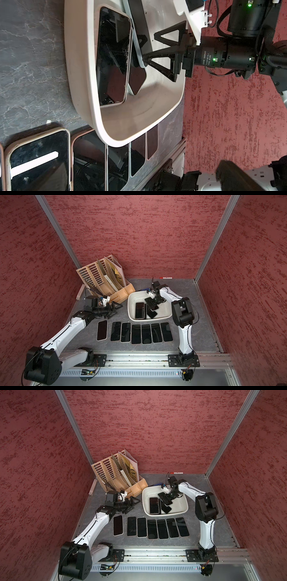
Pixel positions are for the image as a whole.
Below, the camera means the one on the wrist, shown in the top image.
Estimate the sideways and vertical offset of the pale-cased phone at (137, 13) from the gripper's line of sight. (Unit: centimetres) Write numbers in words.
One centimetre to the left, five centimetres up.
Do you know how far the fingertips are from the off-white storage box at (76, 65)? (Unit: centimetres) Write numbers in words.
Fourteen centimetres.
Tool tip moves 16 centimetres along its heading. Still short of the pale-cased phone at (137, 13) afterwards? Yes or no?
Yes.
